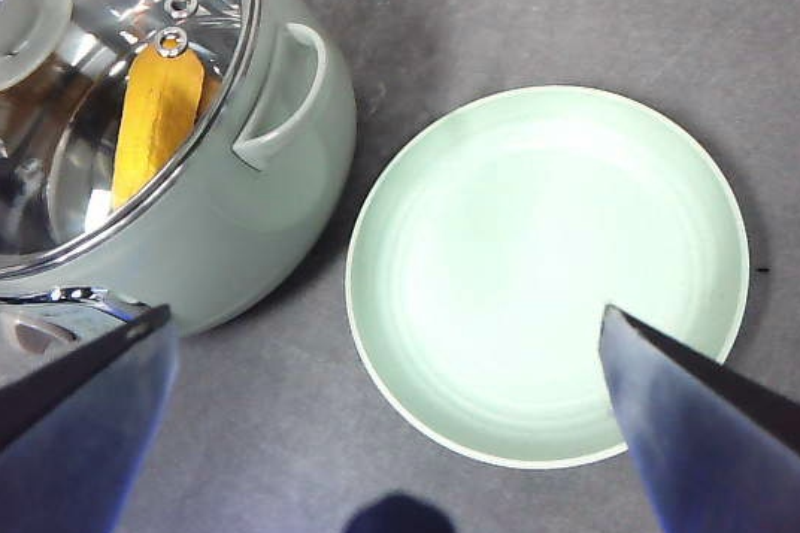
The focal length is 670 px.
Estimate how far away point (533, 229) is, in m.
0.369
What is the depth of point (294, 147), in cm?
34.6
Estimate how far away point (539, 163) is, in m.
0.382
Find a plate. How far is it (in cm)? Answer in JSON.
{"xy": [545, 205], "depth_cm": 37.1}
